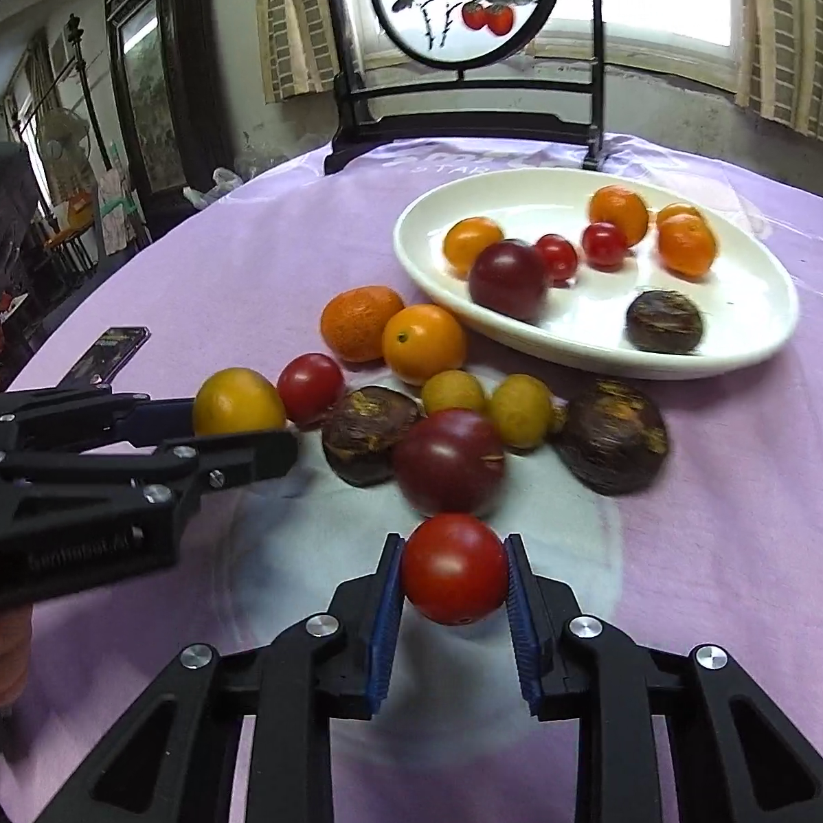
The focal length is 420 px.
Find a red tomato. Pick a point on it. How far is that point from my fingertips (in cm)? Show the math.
Where the fingertips would meet: pixel (458, 556), depth: about 12.9 cm
Red tomato: pixel (455, 568), depth: about 10.2 cm
Ahead = object depth - fingertip depth = 10.2 - 12.9 = -2.7 cm
Right of the fingertips: about -0.1 cm
Down from the fingertips: about -0.5 cm
Distance = sqrt(ahead^2 + right^2 + down^2) = sqrt((-2.7)^2 + (-0.1)^2 + (-0.5)^2) = 2.7 cm
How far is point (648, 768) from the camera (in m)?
0.041
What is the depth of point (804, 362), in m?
0.187
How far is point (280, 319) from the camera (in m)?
0.247
